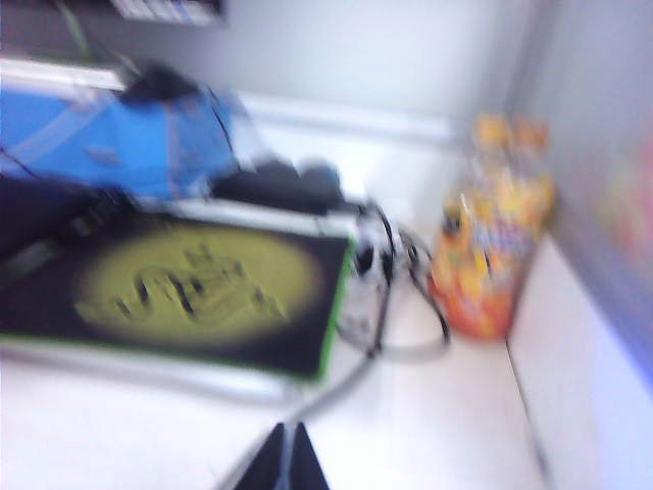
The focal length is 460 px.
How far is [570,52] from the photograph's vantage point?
45.9 cm

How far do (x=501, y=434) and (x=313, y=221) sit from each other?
0.301 metres

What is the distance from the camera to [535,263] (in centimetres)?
44.0

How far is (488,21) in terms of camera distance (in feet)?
2.092

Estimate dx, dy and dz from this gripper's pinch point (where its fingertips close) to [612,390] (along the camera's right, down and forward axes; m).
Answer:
(0.177, 0.051, 0.184)

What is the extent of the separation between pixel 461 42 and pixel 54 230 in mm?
561

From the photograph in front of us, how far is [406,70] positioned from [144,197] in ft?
1.331

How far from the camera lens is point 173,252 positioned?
18.01 inches

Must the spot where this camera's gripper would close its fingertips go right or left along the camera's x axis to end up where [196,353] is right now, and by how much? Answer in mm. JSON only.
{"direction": "left", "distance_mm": 88}

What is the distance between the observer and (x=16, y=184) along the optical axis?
0.522 metres

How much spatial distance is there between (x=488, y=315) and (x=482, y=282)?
37 mm

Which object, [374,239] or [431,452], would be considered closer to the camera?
[431,452]

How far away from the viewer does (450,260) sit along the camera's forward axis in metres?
0.507

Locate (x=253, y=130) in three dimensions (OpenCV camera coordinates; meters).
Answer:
(-0.125, -0.179, 0.735)

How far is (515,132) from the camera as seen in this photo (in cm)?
43.7

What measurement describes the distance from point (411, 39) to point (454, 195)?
0.282 metres

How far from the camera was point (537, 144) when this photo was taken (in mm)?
415

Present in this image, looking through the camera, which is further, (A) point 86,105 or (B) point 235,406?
(A) point 86,105

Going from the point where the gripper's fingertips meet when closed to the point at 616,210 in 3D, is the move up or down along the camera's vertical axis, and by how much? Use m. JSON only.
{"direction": "up", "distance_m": 0.059}

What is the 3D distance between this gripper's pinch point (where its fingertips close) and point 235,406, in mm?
296

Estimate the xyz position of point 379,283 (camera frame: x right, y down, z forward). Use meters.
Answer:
(0.056, 0.048, 0.555)

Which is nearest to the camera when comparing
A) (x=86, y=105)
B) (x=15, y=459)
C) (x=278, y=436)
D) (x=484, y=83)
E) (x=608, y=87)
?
(x=278, y=436)

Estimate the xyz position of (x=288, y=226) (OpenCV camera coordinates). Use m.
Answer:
(-0.051, -0.020, 0.533)

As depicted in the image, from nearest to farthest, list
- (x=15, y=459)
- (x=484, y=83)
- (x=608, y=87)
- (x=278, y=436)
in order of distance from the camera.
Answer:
1. (x=278, y=436)
2. (x=15, y=459)
3. (x=608, y=87)
4. (x=484, y=83)

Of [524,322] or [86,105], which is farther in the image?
[86,105]

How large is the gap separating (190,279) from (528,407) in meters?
0.315

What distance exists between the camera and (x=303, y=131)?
720 mm
